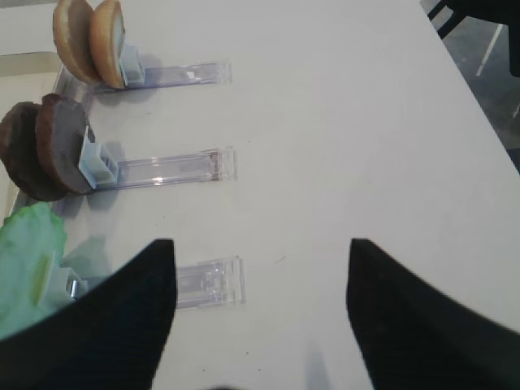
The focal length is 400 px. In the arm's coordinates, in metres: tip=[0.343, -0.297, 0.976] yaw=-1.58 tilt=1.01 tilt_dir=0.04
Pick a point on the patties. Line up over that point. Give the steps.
Patties: pixel (58, 153)
Spot straight below the gripper: (278, 384)
Gap right in the image ≈ -0.175 m
Gap up in the image ≈ 0.159 m
Image right, in the arm's axes = (cos(yaw), sin(yaw)) = (cos(-1.58), sin(-1.58)) = (-0.009, -1.000)
Image up, in the arm's axes = (-sin(yaw), cos(yaw)) = (1.000, -0.009)
Move = gap right · image right + gap up · image up = -0.175 · (-0.009, -1.000) + 0.159 · (1.000, -0.009) = (0.161, 0.174) m
Goal = tip + move = (0.343, -0.297) + (0.161, 0.174) = (0.504, -0.123) m
Distance to move = √(0.161² + 0.174²) = 0.237 m
Lined up before moving (within 0.02 m)? 0.237 ≥ 0.02, so no
